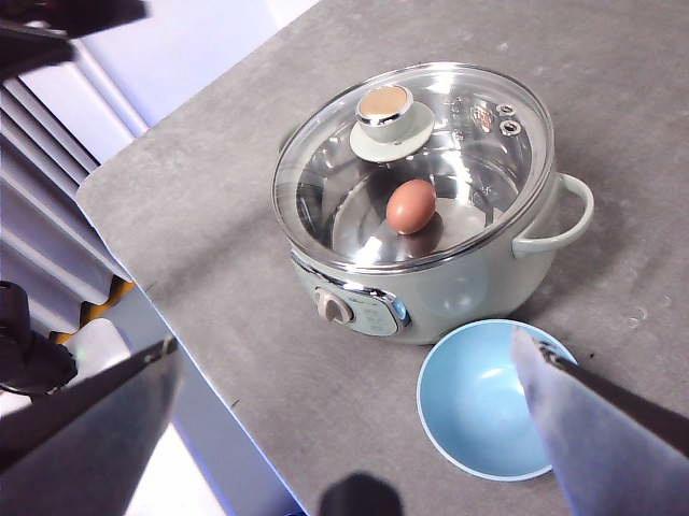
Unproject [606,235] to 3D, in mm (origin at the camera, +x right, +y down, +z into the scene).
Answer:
(242, -20, 466)

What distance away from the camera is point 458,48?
0.708 meters

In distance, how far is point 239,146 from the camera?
72.1 centimetres

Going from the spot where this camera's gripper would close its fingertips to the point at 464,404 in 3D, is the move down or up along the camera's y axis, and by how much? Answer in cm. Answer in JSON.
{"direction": "down", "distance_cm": 9.5}

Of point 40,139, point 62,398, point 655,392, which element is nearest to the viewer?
point 62,398

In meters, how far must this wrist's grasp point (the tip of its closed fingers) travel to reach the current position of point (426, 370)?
0.275

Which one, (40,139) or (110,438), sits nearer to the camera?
(110,438)

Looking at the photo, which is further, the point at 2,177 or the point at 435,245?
the point at 2,177

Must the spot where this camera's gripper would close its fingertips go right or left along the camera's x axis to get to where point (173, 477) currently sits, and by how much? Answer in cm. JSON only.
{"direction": "left", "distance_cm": 1.9}

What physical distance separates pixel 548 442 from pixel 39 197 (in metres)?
1.606

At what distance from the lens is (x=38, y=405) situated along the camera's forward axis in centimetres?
7.6

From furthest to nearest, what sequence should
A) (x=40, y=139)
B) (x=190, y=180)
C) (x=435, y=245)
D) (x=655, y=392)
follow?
(x=40, y=139), (x=190, y=180), (x=435, y=245), (x=655, y=392)

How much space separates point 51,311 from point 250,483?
66.47 inches

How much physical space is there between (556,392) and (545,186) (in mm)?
296

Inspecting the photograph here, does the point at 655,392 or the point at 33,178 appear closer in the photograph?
the point at 655,392

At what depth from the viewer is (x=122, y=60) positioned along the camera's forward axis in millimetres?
1284

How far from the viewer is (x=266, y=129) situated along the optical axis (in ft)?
2.388

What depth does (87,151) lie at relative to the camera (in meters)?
1.384

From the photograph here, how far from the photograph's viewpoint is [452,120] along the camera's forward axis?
0.459 metres

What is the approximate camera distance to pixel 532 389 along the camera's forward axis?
104mm

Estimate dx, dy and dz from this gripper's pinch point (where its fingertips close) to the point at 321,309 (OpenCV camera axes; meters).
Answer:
(-0.027, 0.019, 0.278)

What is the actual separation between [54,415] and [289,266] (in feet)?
1.594

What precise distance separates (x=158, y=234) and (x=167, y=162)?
15.0cm

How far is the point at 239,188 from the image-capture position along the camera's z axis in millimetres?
666

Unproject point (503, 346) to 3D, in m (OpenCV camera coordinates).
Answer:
(0.122, 0.073, 0.395)

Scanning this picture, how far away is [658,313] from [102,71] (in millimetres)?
1359

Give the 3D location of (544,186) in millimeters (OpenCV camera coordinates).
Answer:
(141, -52, 359)
